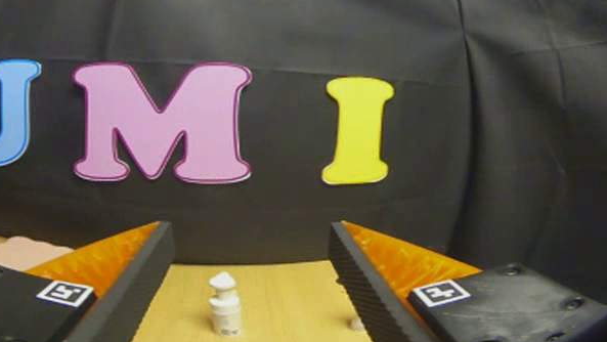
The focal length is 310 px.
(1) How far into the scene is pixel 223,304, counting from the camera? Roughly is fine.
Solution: It's roughly 16 in from the lens.
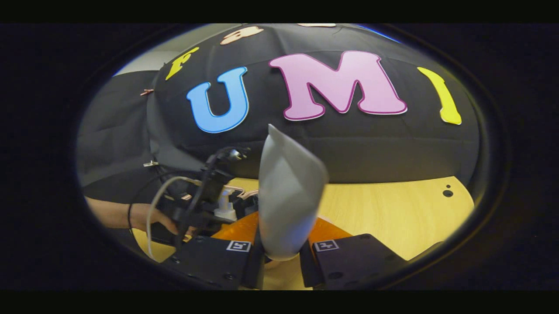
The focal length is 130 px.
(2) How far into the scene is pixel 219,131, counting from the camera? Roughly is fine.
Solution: It's roughly 20 in from the lens.
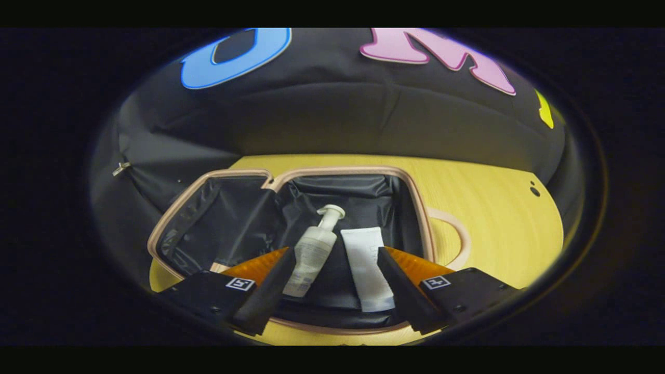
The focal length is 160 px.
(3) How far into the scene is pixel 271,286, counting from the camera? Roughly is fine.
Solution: It's roughly 3 in from the lens.
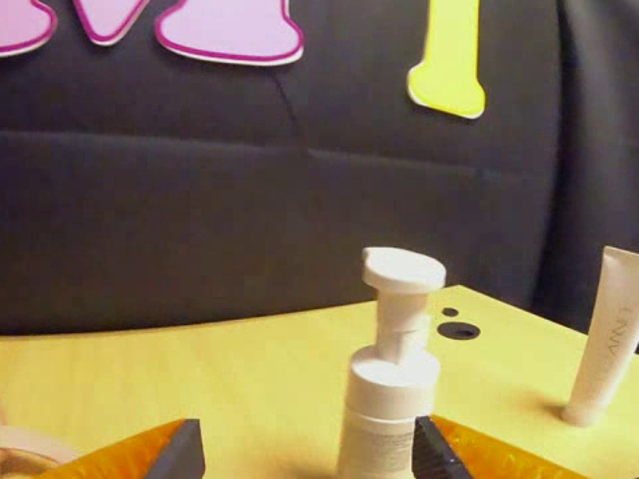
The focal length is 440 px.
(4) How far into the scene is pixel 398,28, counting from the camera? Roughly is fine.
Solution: It's roughly 18 in from the lens.
